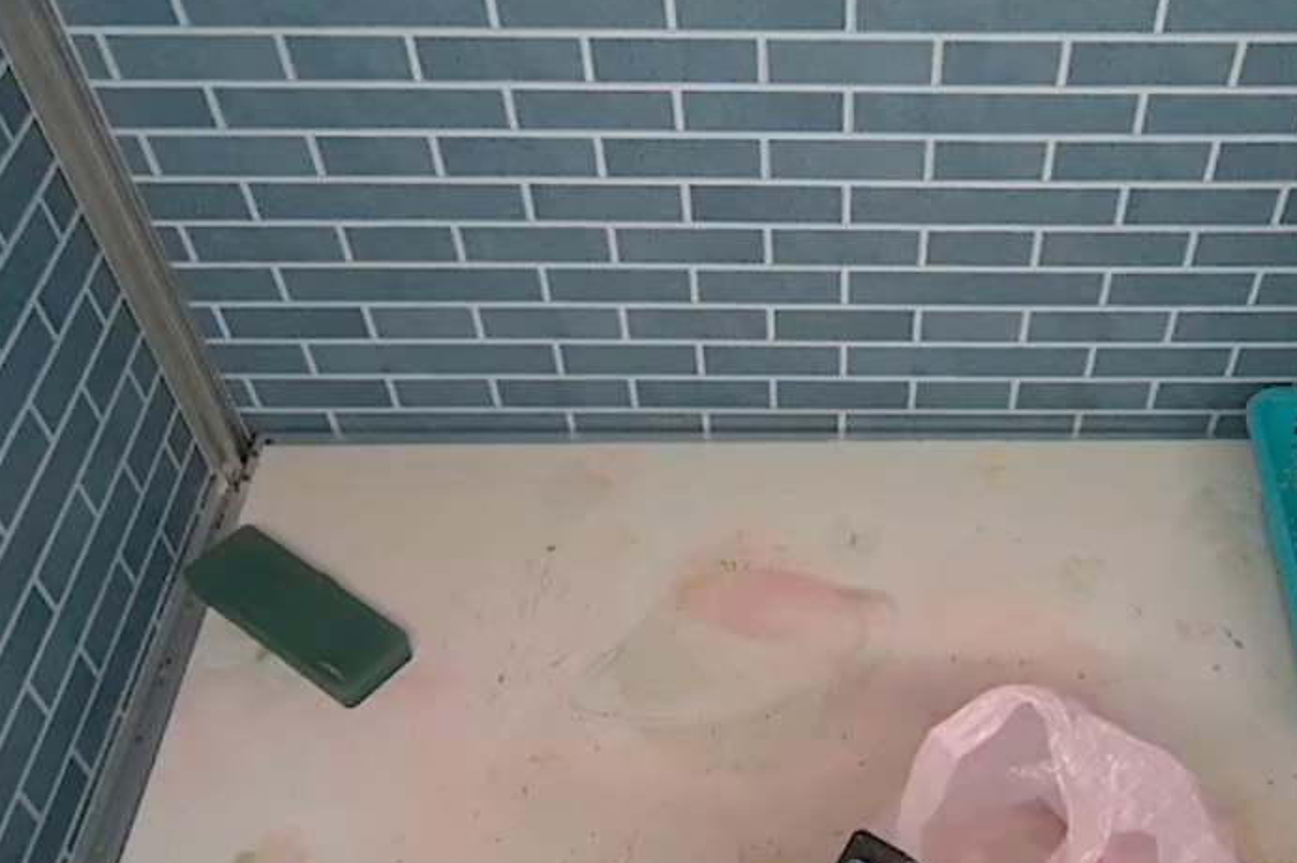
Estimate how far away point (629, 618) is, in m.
1.126
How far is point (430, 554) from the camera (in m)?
1.152
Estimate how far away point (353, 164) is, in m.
1.061
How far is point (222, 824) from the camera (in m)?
1.003
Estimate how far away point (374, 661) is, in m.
1.065
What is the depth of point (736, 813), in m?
1.010
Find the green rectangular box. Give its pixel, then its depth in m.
(288, 610), 1.110 m
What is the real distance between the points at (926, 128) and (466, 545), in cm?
50.6
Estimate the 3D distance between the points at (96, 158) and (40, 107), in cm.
4.9
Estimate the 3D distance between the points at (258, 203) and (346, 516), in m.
0.266
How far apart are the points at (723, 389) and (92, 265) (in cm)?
51.3
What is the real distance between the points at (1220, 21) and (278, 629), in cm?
84.2
